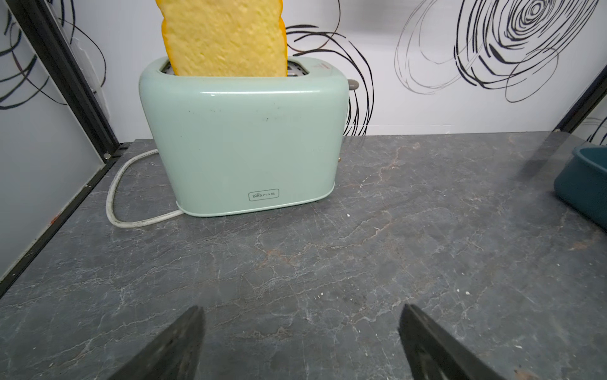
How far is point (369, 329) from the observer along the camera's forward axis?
0.20 metres

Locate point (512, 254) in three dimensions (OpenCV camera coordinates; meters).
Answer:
(0.278, 0.077, 0.280)

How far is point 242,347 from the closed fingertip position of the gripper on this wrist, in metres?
0.13

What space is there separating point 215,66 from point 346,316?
0.26 meters

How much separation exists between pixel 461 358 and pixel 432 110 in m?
0.61

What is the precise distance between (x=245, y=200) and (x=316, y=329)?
0.507 ft

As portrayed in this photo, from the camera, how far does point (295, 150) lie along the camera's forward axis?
0.24 m

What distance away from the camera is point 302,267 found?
9.71 inches

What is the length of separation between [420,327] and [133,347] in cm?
22.8

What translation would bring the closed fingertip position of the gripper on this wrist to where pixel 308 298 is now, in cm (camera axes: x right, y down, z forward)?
(0.7, 5.4, 12.6)

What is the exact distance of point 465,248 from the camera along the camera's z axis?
0.28 m

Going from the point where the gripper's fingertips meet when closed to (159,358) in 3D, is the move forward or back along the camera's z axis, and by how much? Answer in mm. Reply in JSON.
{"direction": "back", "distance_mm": 31}

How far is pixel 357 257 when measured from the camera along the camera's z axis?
26.1cm

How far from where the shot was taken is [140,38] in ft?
1.24

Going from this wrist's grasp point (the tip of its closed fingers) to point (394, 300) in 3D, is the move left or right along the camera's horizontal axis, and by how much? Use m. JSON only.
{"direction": "right", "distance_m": 0.098}

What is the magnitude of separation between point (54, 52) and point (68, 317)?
38.1 cm

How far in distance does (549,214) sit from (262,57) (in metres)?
0.48

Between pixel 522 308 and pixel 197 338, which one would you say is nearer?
pixel 197 338

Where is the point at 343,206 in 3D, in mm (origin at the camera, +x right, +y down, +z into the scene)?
(63, 22, 323)

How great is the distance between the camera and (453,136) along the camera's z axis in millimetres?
531

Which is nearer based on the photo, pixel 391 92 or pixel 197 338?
pixel 197 338

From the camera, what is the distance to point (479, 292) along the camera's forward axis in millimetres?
238

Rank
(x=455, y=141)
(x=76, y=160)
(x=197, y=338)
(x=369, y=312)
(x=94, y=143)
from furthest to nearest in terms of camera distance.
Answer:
(x=455, y=141), (x=94, y=143), (x=76, y=160), (x=369, y=312), (x=197, y=338)

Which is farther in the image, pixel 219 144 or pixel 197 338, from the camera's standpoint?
pixel 219 144

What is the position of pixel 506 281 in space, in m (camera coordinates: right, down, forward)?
(0.242, 0.099, 0.250)

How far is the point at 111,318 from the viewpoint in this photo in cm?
19.7

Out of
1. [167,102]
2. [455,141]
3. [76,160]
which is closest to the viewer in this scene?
[167,102]
